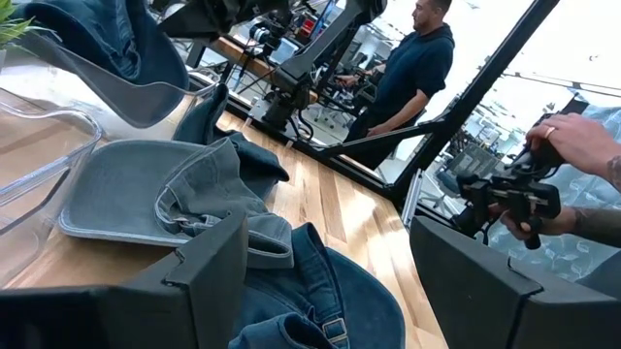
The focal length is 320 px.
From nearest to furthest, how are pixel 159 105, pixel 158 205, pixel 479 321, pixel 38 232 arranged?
pixel 479 321
pixel 38 232
pixel 158 205
pixel 159 105

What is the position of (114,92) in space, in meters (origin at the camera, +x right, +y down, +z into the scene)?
(-0.226, -0.097, 0.354)

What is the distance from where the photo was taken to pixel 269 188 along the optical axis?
0.508 meters

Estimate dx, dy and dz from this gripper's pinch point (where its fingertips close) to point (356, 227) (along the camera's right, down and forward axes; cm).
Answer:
(7.0, 7.2, 46.7)

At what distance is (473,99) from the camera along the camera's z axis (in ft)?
2.379

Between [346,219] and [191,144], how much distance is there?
1.035 ft

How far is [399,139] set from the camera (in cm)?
78.6

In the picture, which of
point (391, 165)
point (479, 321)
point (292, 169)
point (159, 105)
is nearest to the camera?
point (479, 321)

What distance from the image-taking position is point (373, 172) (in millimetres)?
839

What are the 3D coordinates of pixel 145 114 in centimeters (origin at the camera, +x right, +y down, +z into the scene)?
(-21.2, -7.9, 39.5)

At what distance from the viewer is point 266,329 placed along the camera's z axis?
0.688ft

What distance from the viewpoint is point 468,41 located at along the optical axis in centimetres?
276.0

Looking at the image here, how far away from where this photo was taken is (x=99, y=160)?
31.9 cm

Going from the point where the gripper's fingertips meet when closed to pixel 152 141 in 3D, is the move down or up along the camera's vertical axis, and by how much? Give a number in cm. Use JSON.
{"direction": "up", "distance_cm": 6.1}

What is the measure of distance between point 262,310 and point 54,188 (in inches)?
8.96

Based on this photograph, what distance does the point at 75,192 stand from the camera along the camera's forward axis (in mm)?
290

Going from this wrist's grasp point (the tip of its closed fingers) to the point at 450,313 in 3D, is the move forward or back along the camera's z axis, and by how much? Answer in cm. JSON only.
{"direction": "back", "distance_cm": 2.6}

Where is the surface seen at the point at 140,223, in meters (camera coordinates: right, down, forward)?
(-0.164, 0.044, 0.296)

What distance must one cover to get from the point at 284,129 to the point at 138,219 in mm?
497

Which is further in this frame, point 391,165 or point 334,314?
point 391,165

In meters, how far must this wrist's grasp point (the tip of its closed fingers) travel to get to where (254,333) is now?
0.140

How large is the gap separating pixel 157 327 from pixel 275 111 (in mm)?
714

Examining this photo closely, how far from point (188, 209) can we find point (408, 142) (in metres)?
0.635

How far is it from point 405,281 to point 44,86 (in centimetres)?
59.8

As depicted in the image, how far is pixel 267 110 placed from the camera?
2.557 feet

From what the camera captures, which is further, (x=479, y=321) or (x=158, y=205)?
(x=158, y=205)

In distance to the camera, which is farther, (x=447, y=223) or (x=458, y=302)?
(x=447, y=223)
